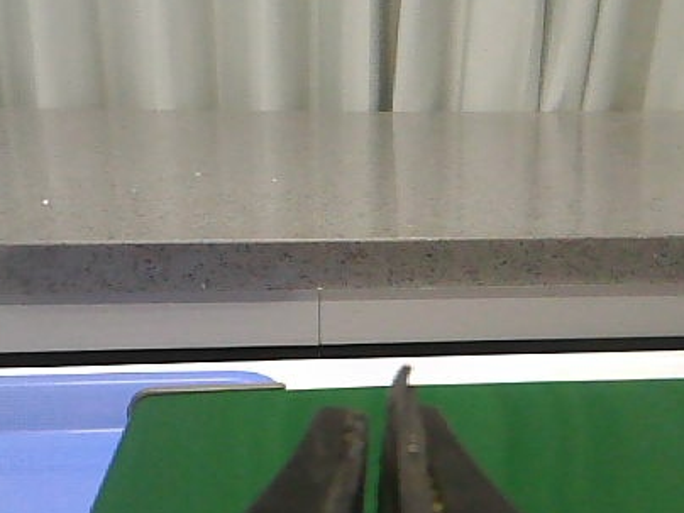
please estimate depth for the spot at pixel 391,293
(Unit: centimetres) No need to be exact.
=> Approx. 62 centimetres.
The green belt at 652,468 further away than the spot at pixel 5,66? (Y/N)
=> N.
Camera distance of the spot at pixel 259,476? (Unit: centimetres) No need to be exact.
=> Approx. 37 centimetres.
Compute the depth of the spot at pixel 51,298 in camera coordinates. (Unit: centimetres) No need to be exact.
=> Approx. 61 centimetres.
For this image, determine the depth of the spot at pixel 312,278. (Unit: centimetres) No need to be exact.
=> Approx. 62 centimetres.
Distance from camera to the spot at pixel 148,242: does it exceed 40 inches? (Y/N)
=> N.
